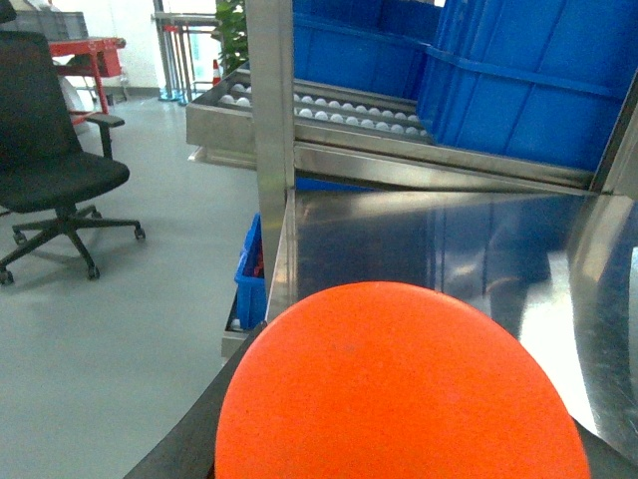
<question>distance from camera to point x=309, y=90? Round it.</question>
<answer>110 cm</answer>
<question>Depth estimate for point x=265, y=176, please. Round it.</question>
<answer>70 cm</answer>
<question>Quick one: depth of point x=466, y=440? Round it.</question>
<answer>6 cm</answer>
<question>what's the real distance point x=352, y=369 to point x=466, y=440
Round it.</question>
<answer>2 cm</answer>
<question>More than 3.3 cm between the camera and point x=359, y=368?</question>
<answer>yes</answer>
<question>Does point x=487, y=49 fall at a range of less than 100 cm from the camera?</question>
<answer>yes</answer>
